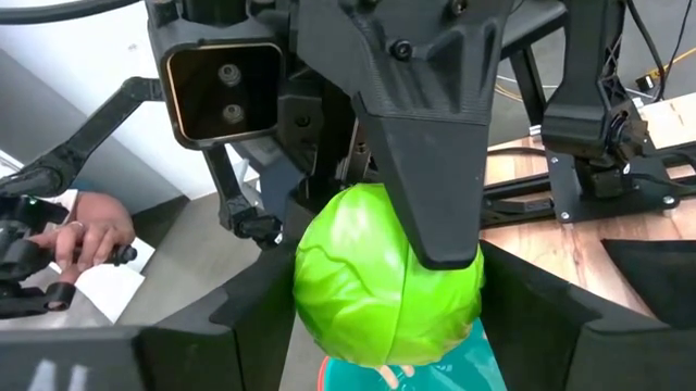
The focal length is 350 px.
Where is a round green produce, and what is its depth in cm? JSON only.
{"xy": [389, 311], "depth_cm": 8.1}
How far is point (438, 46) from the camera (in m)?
0.082
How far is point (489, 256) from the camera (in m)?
0.093
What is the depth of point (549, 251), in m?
0.470
